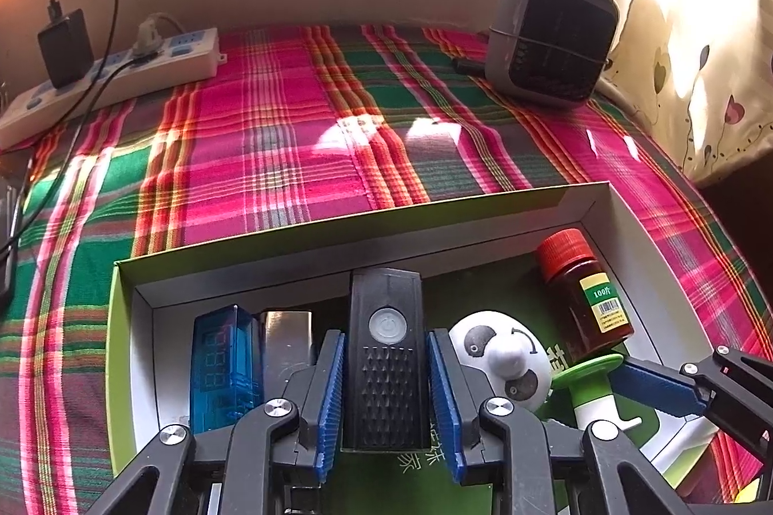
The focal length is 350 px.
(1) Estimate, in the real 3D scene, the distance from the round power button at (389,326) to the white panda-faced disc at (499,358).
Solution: The round power button at (389,326) and the white panda-faced disc at (499,358) sit about 1.6 in from each other.
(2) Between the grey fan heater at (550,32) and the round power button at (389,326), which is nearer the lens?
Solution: Measured from the camera, the closer of the round power button at (389,326) and the grey fan heater at (550,32) is the round power button.
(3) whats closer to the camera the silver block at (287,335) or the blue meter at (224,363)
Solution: Measured from the camera, the closer of the silver block at (287,335) and the blue meter at (224,363) is the blue meter.
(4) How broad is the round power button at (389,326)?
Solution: The true width of the round power button at (389,326) is 0.5 in.
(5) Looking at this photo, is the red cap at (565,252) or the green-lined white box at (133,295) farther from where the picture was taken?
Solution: Of the two, the red cap at (565,252) and the green-lined white box at (133,295), the farther is the red cap.
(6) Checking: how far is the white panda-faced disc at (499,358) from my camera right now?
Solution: The range from the camera to the white panda-faced disc at (499,358) is 4.5 in.
